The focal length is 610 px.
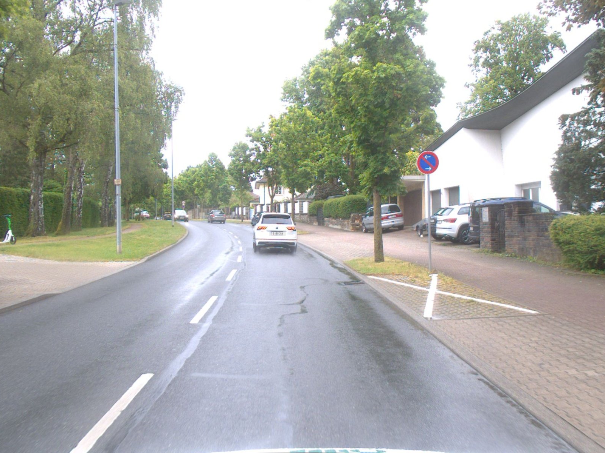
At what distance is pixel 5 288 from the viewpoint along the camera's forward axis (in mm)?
11955

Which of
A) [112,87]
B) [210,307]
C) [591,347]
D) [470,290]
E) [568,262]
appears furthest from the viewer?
[112,87]

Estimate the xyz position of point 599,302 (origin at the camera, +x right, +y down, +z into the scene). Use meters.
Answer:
(4.78, 1.17, 9.81)

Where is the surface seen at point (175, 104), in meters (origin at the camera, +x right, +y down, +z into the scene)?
(-6.81, -6.21, 32.65)

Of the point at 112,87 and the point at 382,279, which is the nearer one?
the point at 382,279

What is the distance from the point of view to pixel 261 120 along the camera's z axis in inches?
2164

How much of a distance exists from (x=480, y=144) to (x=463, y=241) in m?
7.36

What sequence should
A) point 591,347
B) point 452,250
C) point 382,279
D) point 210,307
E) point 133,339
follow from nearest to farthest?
point 591,347 < point 133,339 < point 210,307 < point 382,279 < point 452,250

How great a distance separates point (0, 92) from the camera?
88.0 feet

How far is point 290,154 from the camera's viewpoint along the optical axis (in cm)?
4400

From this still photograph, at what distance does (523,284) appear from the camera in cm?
1231

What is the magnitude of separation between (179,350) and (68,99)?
64.5 ft

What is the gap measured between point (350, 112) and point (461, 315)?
10562 millimetres

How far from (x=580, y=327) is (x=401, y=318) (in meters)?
2.56

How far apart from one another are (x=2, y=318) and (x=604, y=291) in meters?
10.2

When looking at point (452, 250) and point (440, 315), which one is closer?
point (440, 315)

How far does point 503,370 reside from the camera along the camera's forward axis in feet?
19.8

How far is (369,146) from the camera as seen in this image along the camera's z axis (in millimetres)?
18914

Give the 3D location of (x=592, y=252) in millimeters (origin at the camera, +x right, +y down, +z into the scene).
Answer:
(6939, 600, 14551)

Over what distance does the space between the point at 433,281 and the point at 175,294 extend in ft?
18.7

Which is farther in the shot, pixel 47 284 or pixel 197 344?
pixel 47 284

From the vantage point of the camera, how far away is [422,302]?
421 inches

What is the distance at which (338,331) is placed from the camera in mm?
8362
